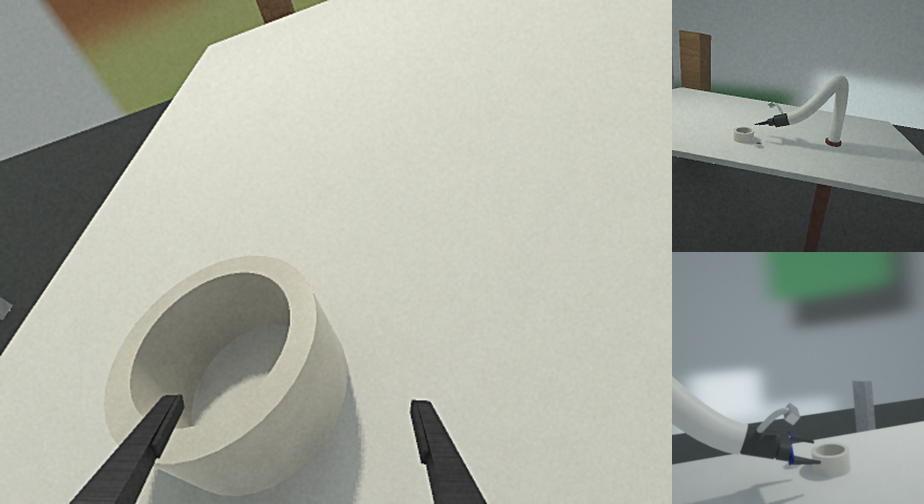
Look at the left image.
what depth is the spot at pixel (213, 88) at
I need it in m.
~0.622 metres
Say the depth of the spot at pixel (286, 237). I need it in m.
~0.275 metres
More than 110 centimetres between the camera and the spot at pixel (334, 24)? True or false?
false
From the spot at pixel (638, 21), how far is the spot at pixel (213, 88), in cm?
~57.2 centimetres
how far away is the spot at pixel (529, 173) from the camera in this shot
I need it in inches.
~9.6 inches
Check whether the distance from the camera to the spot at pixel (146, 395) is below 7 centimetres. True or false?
false
